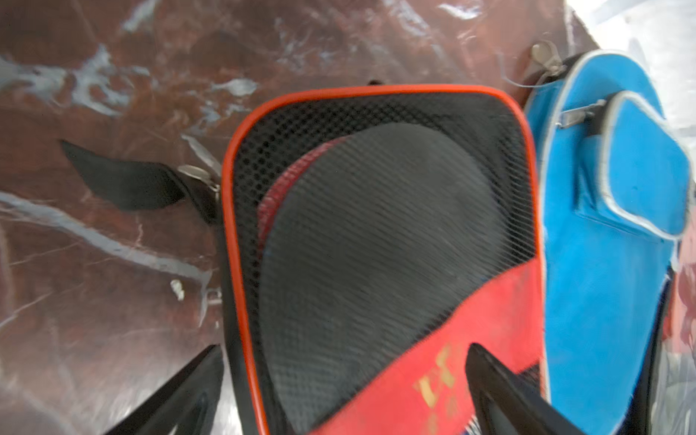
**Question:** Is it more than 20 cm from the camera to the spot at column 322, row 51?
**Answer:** no

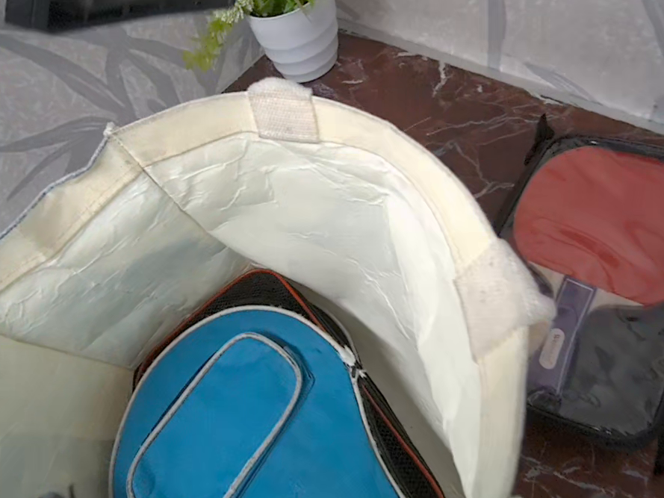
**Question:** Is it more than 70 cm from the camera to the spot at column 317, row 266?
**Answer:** no

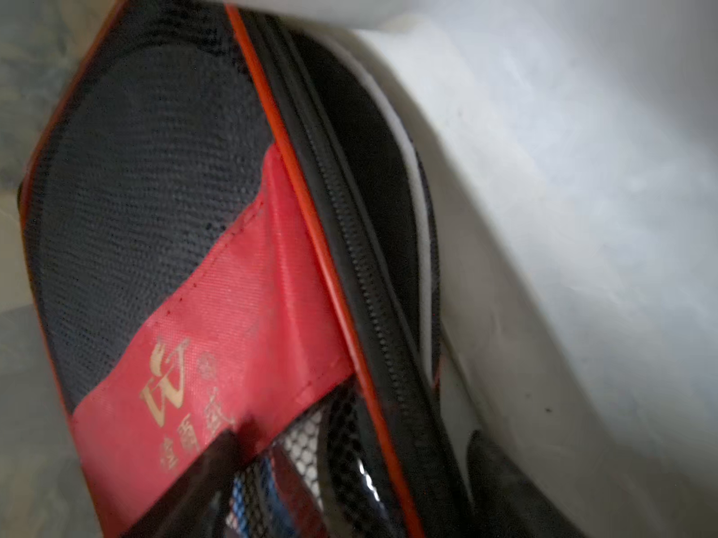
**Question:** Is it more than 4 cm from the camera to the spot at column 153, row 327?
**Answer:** yes

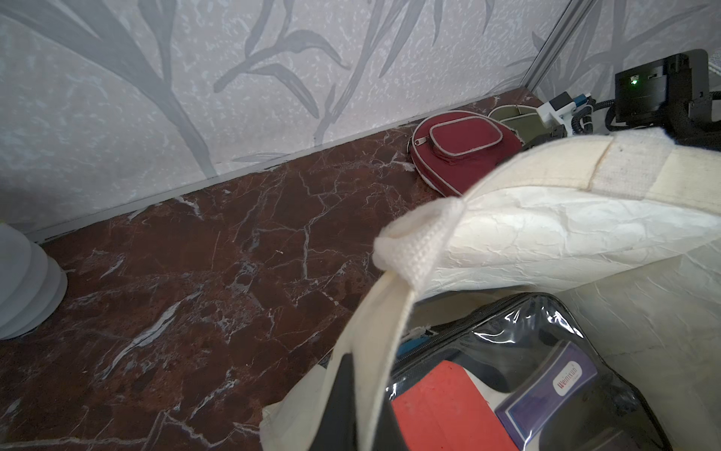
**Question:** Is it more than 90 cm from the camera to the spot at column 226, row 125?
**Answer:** no

